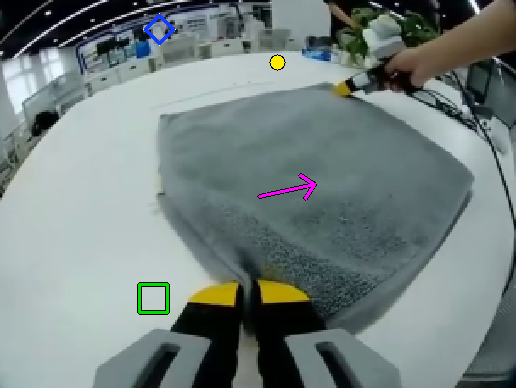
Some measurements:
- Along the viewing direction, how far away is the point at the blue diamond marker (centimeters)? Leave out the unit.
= 373.9
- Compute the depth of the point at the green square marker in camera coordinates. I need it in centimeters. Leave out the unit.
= 11.6
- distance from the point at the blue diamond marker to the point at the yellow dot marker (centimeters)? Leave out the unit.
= 558.9
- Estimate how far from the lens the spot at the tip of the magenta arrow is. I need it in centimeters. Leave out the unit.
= 17.4
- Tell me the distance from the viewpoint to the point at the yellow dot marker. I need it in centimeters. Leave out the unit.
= 66.7
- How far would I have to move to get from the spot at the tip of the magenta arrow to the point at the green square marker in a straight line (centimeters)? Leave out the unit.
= 15.4
